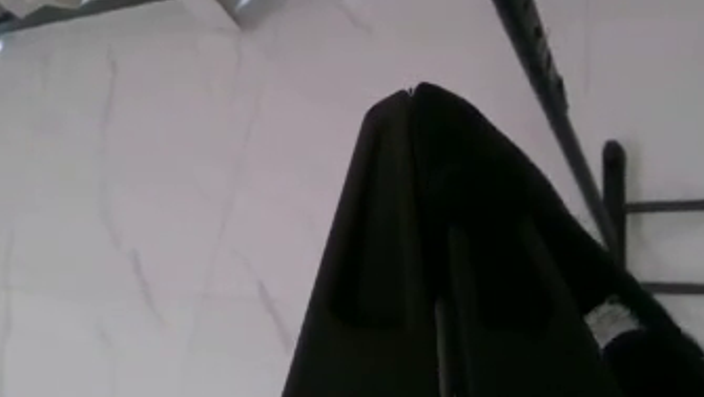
Q: I'm trying to figure out how much farther back pixel 1,76 is than pixel 654,45. Any idea (meters)? Tell me briefly.
A: Around 0.85m, I think.
Q: depth from camera for pixel 539,135
In meters, please. Tell me briefly.
A: Estimated at 1.33m.
Q: Would you say pixel 646,225 or pixel 30,240 is farther from the camera? Answer in a sentence.
A: Pixel 30,240 sits farther back.
Q: Distance of pixel 597,66 from the lens (meters)? Tell me briefly.
A: Depth: 1.34m.
